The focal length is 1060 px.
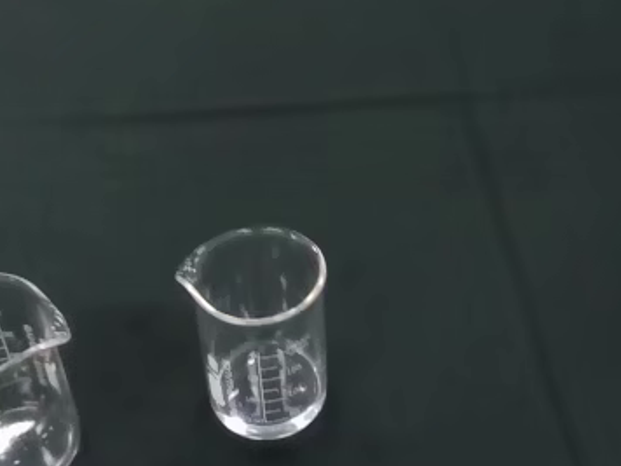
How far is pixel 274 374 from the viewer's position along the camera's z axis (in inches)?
20.92

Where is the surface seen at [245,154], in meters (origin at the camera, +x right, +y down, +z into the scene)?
(-0.045, -0.054, 0.735)

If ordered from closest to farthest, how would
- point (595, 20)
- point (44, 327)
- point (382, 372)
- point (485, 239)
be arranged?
point (44, 327), point (382, 372), point (485, 239), point (595, 20)

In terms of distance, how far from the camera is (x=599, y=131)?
74.0 centimetres

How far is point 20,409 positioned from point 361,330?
19.8 centimetres

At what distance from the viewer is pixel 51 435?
0.539 metres

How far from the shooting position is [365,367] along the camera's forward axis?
0.599 meters

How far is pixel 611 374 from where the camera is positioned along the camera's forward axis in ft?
1.936

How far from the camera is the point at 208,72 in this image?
0.805 meters

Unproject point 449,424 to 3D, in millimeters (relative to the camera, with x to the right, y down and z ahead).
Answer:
(73, 102, 570)

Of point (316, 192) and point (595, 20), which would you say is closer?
point (316, 192)

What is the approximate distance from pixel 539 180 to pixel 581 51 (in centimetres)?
15.8

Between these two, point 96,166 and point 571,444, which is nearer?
point 571,444

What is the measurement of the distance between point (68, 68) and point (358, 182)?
257 mm

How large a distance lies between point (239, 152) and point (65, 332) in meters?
0.258

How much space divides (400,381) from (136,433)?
14.4cm

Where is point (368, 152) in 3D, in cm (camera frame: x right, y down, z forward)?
(4.0, -5.6, 73.2)

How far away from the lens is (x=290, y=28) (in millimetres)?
844

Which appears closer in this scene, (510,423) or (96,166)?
(510,423)

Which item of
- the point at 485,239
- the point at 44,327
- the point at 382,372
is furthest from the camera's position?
the point at 485,239

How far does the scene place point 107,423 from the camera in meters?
0.579

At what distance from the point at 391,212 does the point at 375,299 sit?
3.01 inches

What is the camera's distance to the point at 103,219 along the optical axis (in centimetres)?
69.2
